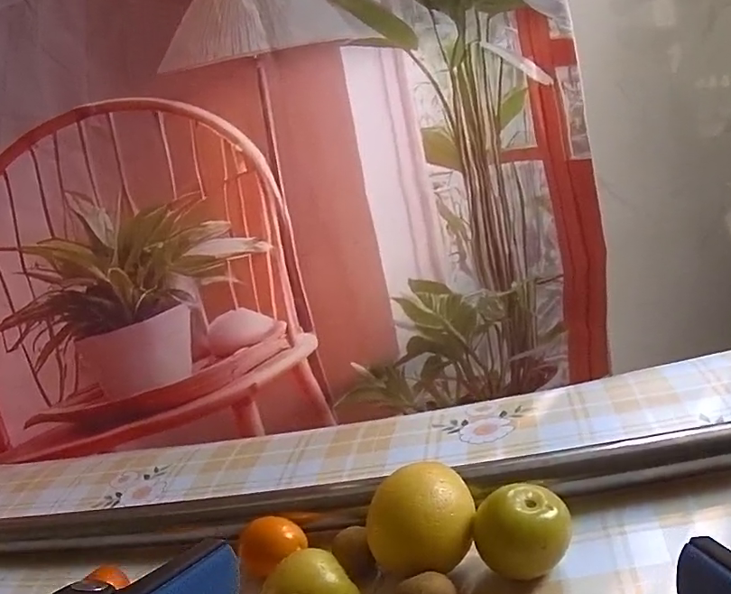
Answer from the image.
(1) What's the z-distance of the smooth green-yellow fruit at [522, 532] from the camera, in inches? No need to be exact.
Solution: I'd say 11 in.
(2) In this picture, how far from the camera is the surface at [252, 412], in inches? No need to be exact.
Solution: About 32 in from the camera.
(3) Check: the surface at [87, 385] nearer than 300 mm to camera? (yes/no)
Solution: No
